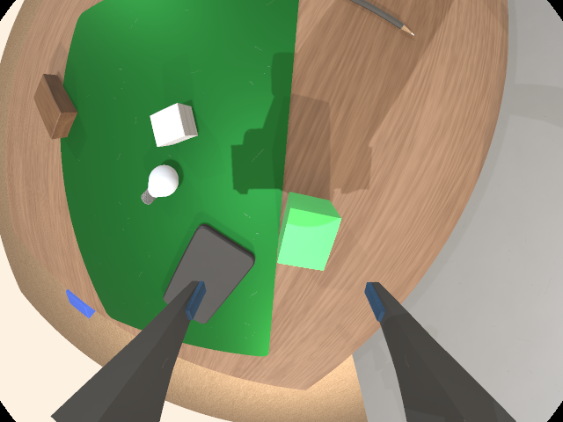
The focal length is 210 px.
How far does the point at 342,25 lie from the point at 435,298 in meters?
0.496

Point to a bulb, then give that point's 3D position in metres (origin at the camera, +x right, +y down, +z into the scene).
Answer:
(160, 184), at (-0.108, -0.024, 0.166)

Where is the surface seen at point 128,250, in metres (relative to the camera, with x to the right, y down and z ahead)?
(-0.203, 0.052, 0.227)

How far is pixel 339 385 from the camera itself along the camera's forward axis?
66.82 inches

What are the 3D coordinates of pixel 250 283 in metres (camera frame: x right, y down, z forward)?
(-0.036, 0.085, 0.235)

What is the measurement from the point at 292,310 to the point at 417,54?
338mm

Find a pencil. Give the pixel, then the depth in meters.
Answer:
(383, 14), 0.127 meters

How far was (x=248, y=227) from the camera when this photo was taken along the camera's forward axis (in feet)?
0.691

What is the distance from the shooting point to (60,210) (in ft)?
0.699

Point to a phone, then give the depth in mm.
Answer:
(211, 267), 220 mm

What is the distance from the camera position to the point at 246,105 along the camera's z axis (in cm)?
17.1

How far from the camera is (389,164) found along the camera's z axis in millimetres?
188

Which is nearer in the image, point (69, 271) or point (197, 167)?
point (197, 167)

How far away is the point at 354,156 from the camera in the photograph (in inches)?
7.35

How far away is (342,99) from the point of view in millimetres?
169

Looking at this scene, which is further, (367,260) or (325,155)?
(367,260)

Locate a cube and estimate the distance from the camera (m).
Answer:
(173, 125), 0.149 m

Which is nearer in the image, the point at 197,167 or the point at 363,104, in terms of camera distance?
the point at 363,104

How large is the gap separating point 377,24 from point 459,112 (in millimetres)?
133

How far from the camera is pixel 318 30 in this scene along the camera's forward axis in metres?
0.145

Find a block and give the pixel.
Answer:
[307, 231]

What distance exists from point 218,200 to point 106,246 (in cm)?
20.2
